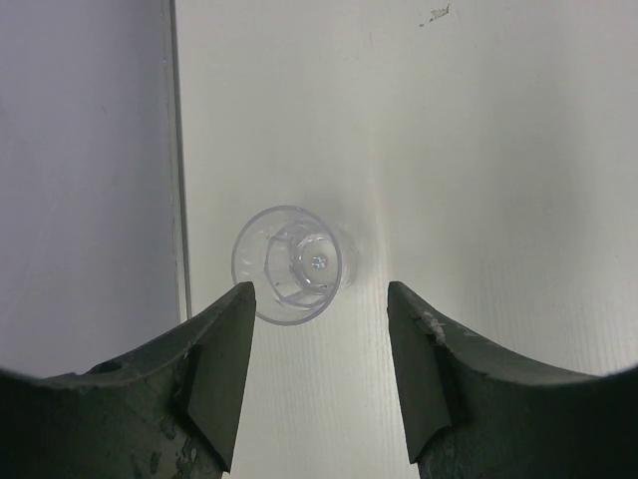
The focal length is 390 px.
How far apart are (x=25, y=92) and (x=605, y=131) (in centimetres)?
45.7

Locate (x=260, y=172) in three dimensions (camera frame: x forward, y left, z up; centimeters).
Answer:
(38.0, 6.3, 6.5)

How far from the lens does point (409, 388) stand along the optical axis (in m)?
0.109

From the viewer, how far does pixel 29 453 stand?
0.040m

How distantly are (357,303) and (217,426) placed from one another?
257mm

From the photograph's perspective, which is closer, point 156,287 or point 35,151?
point 35,151

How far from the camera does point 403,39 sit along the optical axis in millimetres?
340

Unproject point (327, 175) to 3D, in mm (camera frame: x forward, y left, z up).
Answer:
(358, -2, 58)

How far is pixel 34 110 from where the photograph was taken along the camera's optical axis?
318 mm

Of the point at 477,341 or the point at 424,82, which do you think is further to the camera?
the point at 424,82

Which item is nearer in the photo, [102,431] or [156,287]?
[102,431]

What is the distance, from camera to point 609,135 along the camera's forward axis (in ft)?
0.950

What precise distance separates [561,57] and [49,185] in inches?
16.90

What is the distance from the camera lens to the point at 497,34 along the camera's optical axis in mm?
316

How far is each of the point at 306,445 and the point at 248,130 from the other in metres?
0.306

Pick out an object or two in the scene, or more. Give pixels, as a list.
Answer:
- small clear glass cup (290, 264)

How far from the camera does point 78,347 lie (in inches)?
13.22

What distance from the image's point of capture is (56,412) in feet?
0.144
